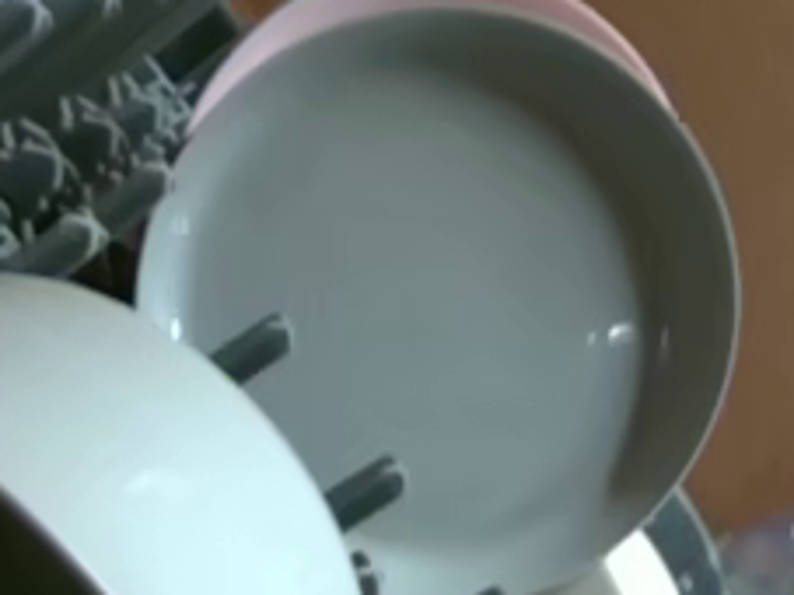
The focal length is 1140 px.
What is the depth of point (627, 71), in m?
0.342
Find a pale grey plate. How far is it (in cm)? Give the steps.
Position in the image: (449, 201)
Edge pixels: (279, 56), (649, 508)
Apparent size = sqrt((649 - 279)**2 + (508 - 56)**2) = 584 px
Real size ~ 18.2 cm
Distance = focal length * real size / apparent size = 1140 * 18.2 / 584 = 35.5 cm
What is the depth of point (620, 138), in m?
0.355
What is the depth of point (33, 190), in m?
0.375
